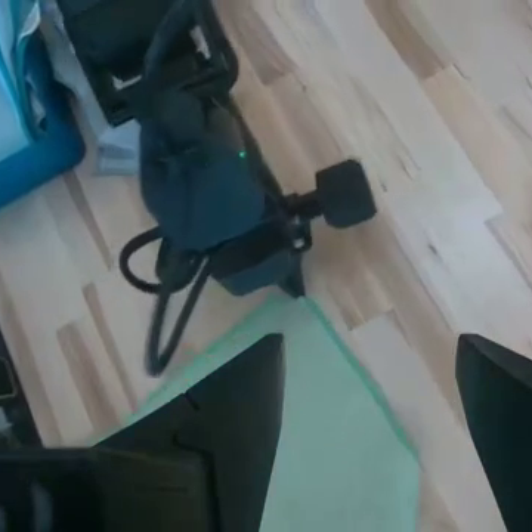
**What is the projected distance from the fingertips to the light green towel at <345, 478> along the approach direction? Tell me briefly.**
9.0 in from the fingertips.

**How far above or below the gripper's pointing line is the light green towel at <345, 478> in the wrist camera image? Tell me briefly.**
Just 10.2 in down.

